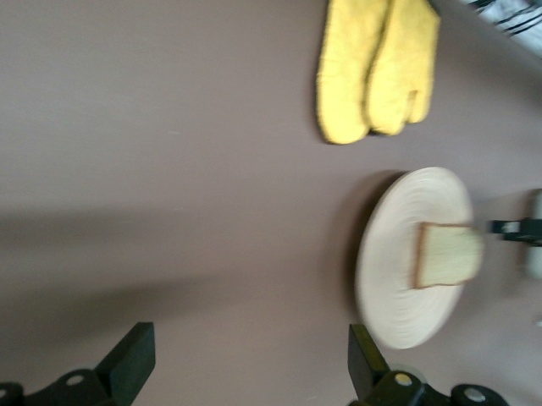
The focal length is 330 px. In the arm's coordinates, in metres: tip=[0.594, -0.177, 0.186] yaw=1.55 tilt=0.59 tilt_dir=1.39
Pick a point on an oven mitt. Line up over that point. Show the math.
Oven mitt: at (354, 21)
Where the gripper would land: (154, 243)
Offset right in the image ≈ 0.259 m
Offset up in the image ≈ 0.245 m
Image right, in the arm's axes = (cos(yaw), sin(yaw)) = (cos(1.55), sin(1.55)) = (0.021, 1.000)
Image up, in the arm's axes = (-sin(yaw), cos(yaw)) = (-1.000, 0.021)
Move = offset right × image right + offset up × image up = 0.259 × (0.021, 1.000) + 0.245 × (-1.000, 0.021) = (-0.240, 0.264) m
Target = tip + move = (0.594, -0.177) + (-0.240, 0.264) = (0.354, 0.087) m
Distance to move = √((-0.240)² + 0.264²) = 0.357 m
Lined up already (within 0.02 m)? 0.357 ≥ 0.02, so no
